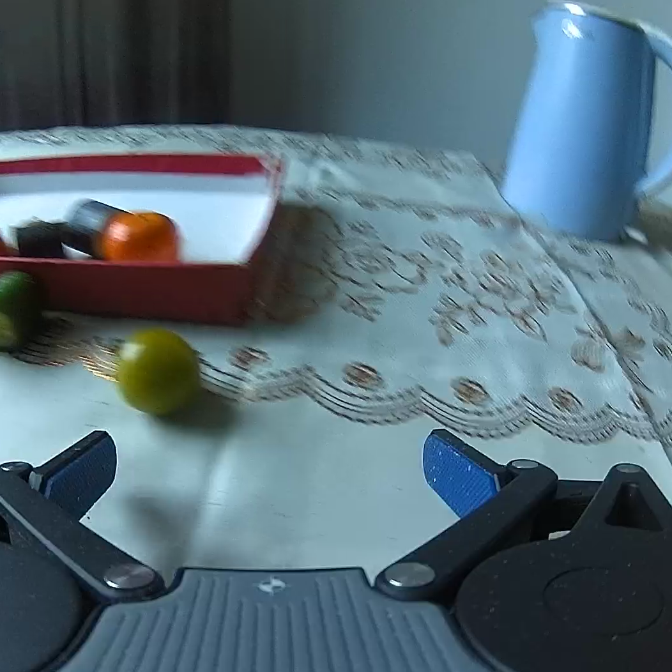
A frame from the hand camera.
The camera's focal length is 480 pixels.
Prompt: Cropping slivers off the image's lower edge, which object is lost sooner, the light blue electric kettle or the green fruit at 159,367?
A: the green fruit B: the light blue electric kettle
Response: A

Prompt: If I'm facing the camera, should I look to my right or left of the light blue electric kettle to find the green fruit at 159,367?
A: right B: left
Response: A

Prompt: In pixel coordinates with the origin at the top-left and y increasing downward, which has the larger y value: the green fruit at 159,367 or the light blue electric kettle?
A: the green fruit B: the light blue electric kettle
Response: A

Prompt: If someone at the camera is told to take the rightmost of the two, which do they pick, the light blue electric kettle or the green fruit at 159,367?
A: the green fruit B: the light blue electric kettle
Response: B

Prompt: Which wording, closer to or farther from, turns 'the light blue electric kettle is ___ the lens than the green fruit at 159,367' into a correct statement?
A: closer to B: farther from
Response: B

Prompt: A laser rangefinder at the camera fires one pulse that strikes both the light blue electric kettle and the green fruit at 159,367. Does the reflection off the light blue electric kettle come back later?
A: no B: yes
Response: B

